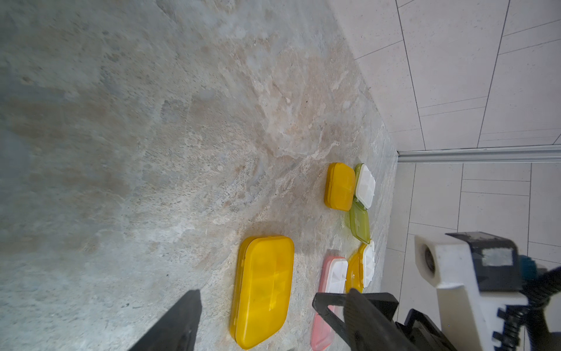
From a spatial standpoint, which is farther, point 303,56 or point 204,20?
point 303,56

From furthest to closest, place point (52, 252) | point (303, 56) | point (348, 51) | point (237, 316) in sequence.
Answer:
point (348, 51) > point (303, 56) > point (237, 316) > point (52, 252)

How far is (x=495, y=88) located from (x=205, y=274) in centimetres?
58.4

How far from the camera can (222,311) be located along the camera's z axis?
178 mm

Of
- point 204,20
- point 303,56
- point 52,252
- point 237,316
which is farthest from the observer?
point 303,56

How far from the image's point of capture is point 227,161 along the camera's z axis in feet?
0.570

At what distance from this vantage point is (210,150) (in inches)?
6.33

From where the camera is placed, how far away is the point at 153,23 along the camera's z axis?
0.127 m

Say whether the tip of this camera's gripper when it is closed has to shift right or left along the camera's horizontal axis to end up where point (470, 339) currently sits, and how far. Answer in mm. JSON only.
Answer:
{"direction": "right", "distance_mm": 136}

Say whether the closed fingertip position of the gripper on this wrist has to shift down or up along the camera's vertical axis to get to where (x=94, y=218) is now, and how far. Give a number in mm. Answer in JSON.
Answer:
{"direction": "up", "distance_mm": 32}

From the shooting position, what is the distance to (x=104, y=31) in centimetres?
11.0

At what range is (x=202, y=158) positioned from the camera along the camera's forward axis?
0.156 meters

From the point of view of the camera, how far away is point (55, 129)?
0.323 ft

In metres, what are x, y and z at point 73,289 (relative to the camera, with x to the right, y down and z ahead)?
(-0.109, 0.053, 0.106)

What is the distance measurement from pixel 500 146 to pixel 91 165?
833 mm

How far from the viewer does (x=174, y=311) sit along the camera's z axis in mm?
76

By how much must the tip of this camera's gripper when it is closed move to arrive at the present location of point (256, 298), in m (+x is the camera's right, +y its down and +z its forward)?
(-0.016, 0.054, 0.097)

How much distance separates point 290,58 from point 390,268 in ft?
2.300

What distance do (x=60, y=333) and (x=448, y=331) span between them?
10.04 inches

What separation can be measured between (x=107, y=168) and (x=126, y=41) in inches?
2.84

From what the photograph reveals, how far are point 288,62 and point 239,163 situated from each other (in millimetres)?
131

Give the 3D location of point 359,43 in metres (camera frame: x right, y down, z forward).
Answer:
(0.161, -0.242, 0.360)

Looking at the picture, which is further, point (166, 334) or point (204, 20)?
point (204, 20)

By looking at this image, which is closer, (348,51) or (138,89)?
(138,89)

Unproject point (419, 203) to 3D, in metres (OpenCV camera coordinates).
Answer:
(0.487, 0.058, 0.647)

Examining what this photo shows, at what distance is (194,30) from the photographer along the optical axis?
0.146 meters

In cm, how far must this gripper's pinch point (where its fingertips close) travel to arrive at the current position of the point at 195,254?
8.7
